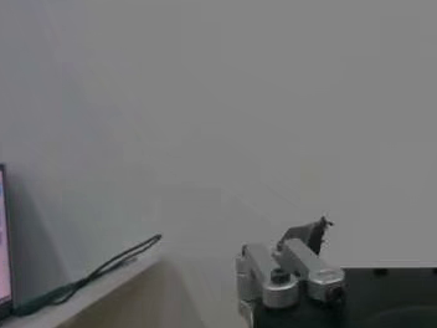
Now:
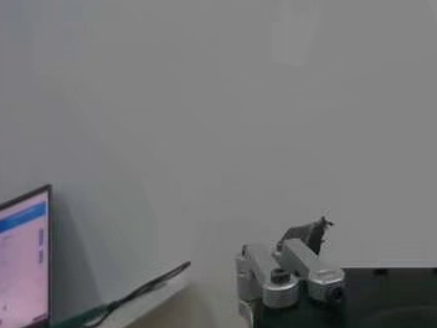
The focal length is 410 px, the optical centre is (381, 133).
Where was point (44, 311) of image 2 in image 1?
[6, 293]
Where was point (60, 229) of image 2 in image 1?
[17, 209]
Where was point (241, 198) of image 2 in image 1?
[211, 169]
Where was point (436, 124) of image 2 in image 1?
[405, 89]
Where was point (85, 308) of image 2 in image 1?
[50, 288]
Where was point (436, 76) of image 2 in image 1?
[404, 40]
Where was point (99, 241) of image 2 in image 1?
[63, 219]
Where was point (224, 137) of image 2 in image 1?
[190, 107]
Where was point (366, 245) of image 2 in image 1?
[339, 211]
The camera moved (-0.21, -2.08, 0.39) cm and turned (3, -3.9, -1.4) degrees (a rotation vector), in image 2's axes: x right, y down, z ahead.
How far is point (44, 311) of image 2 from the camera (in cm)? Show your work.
Same point in image 1: (6, 293)
Lens distortion: too large to triangulate
Depth by eye ≈ 70.1 cm
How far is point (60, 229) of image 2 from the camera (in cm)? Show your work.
Same point in image 1: (17, 209)
Lens distortion: too large to triangulate
Depth by eye ≈ 79.1 cm
